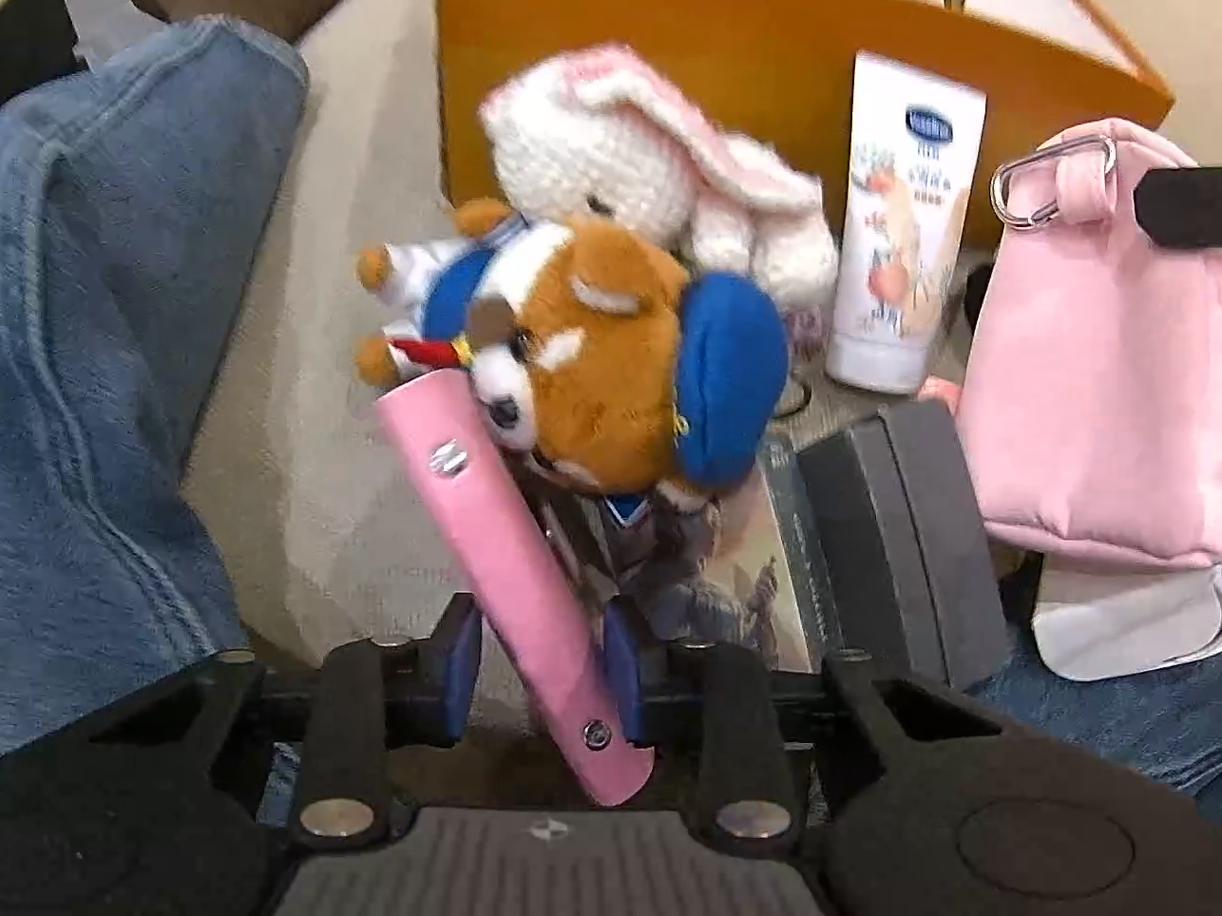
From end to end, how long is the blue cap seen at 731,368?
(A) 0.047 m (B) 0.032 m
(A)
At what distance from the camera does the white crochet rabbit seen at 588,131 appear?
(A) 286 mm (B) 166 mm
(B)
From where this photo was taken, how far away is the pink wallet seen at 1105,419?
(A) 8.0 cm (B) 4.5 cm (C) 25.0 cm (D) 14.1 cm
(D)
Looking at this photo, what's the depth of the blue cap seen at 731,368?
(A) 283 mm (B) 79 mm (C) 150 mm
(C)
